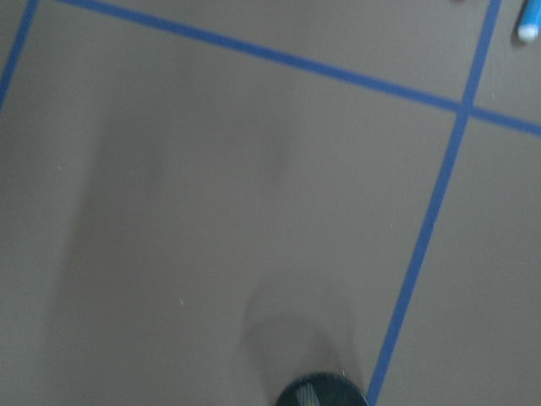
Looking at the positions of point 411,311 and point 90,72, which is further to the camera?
point 90,72

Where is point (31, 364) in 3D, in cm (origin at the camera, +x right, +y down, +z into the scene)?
(-21.4, 14.3, 35.0)

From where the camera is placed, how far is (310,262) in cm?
33.8

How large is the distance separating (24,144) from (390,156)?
0.33 m

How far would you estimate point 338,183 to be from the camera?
33.8cm

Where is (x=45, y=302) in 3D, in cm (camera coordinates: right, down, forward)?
(-20.2, 8.7, 35.1)

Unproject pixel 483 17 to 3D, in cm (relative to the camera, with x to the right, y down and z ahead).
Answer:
(18.3, -16.1, 33.5)

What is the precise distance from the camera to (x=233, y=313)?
0.34 metres

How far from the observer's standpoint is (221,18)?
349mm

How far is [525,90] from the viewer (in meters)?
0.33

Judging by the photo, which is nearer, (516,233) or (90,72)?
(516,233)

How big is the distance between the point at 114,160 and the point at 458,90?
1.003 ft

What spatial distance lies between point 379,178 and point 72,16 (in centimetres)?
31.3

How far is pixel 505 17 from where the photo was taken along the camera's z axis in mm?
334

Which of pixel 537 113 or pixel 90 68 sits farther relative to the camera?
pixel 90 68

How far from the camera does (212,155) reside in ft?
1.13

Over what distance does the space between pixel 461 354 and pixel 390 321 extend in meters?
0.06

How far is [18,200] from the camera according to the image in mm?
355

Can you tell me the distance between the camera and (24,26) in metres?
0.36

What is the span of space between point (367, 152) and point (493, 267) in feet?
0.47

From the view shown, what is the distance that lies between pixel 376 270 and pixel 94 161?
26.6 centimetres
